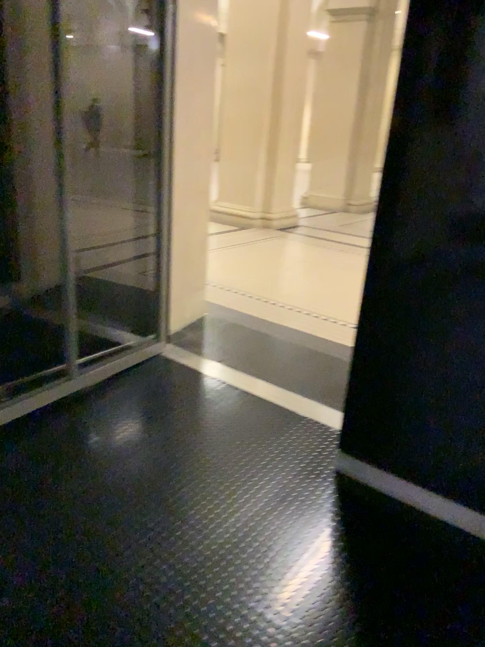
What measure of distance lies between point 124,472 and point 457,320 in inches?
57.0

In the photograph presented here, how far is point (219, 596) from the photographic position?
171cm

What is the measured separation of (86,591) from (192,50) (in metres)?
2.79

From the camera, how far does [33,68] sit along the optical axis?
226 cm

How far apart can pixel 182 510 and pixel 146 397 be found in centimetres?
87

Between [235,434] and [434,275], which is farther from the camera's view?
[235,434]

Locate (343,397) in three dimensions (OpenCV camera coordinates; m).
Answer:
(0.43, 0.34, 2.28)

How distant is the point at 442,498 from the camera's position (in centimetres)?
203

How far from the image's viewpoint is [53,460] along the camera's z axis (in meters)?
2.29

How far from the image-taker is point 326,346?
354 cm

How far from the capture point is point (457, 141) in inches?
68.1

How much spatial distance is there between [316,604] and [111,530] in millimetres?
760

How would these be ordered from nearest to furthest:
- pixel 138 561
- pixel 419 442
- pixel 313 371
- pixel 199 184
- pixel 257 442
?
pixel 138 561
pixel 419 442
pixel 257 442
pixel 313 371
pixel 199 184

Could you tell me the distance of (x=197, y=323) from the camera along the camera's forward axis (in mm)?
3807

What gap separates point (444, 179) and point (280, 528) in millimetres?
1360

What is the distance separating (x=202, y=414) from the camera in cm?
269

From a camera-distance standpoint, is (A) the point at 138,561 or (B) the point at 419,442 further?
(B) the point at 419,442

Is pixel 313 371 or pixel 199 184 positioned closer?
pixel 313 371

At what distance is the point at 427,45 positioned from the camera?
1.70 meters

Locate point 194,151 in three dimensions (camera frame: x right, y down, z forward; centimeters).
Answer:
(-29, -103, 336)

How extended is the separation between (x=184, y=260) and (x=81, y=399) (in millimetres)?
1203

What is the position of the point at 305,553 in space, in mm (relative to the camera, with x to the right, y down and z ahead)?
(224, 830, 1882)

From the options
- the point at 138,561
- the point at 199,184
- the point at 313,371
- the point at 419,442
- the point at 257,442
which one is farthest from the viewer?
the point at 199,184
